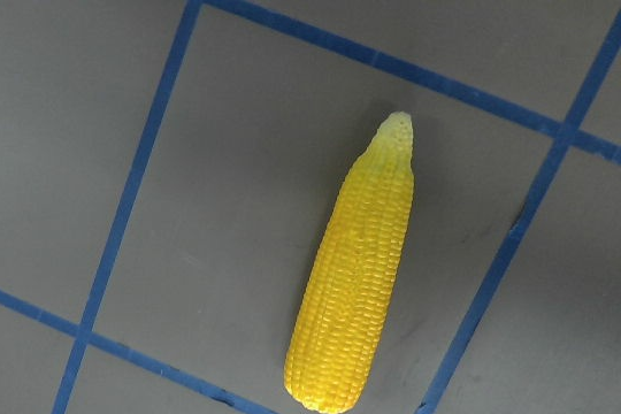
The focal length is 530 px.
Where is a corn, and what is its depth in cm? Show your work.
Pixel: (340, 319)
Endpoints: (313, 410), (402, 113)
Size in the image = √((402 − 313)² + (410 − 113)²) = 310 px
Physical size ≈ 18.1 cm
Distance = focal length × physical size ÷ size in the image = 530 × 18.1 ÷ 310 = 30.9 cm
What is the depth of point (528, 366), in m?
0.339
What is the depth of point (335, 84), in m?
0.326
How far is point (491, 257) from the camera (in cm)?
33.0
